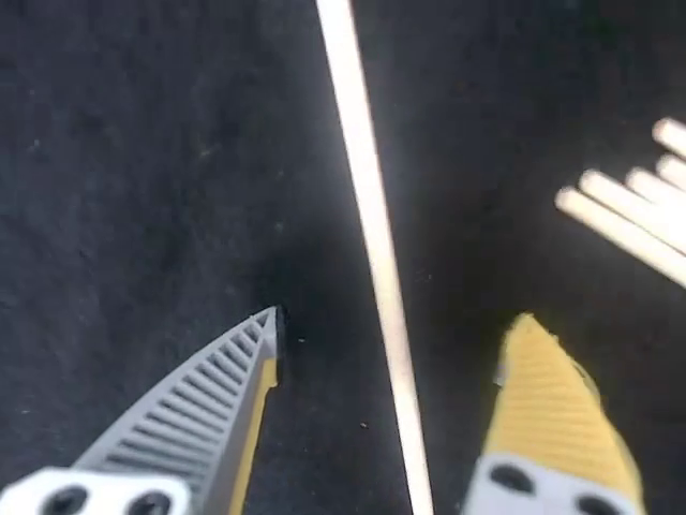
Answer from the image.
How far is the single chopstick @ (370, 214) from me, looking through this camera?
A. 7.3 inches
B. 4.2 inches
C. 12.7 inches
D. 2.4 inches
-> B.
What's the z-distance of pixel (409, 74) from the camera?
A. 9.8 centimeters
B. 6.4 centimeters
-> A.
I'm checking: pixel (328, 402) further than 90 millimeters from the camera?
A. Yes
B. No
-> A.
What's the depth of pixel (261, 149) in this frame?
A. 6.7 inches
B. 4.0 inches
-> B.
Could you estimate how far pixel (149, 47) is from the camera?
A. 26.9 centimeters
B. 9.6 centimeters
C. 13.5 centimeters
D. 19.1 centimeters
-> B.
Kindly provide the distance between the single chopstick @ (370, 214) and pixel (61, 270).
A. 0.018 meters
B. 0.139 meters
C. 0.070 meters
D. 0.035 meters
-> C.
